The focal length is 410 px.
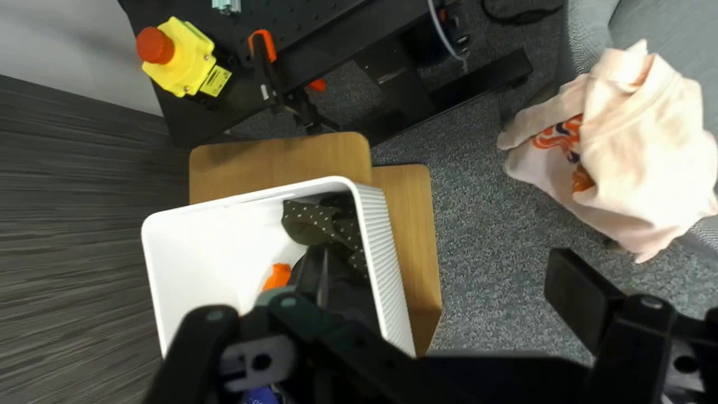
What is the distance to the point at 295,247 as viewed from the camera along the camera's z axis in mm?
620

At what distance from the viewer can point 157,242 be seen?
20.72 inches

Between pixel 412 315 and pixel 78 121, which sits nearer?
pixel 78 121

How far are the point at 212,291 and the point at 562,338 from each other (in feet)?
3.15

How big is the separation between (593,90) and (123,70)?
0.74 m

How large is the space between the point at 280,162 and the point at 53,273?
0.36 m

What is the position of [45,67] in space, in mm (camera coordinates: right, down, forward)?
(-475, -207, 621)

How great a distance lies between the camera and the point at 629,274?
3.533 feet

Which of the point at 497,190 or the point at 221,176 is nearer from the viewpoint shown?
the point at 221,176

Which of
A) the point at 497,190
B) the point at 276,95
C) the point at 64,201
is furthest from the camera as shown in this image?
the point at 497,190

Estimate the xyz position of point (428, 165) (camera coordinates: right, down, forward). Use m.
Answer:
(0.202, -0.117, 1.232)

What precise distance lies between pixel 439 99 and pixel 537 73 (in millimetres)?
276

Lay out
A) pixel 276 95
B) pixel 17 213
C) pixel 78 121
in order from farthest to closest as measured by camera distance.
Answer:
pixel 78 121, pixel 17 213, pixel 276 95

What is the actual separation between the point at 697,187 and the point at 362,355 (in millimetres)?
351

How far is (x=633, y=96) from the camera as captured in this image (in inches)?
13.36

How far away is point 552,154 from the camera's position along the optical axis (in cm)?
47.6

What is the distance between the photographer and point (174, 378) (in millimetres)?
86

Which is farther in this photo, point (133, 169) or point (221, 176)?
point (133, 169)

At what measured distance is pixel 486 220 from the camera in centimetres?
118.4

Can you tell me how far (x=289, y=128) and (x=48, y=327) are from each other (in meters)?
0.92

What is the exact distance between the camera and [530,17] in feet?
3.73

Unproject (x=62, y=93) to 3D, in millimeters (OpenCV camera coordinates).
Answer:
(-476, -176, 658)

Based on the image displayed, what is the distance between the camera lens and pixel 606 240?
3.581 feet
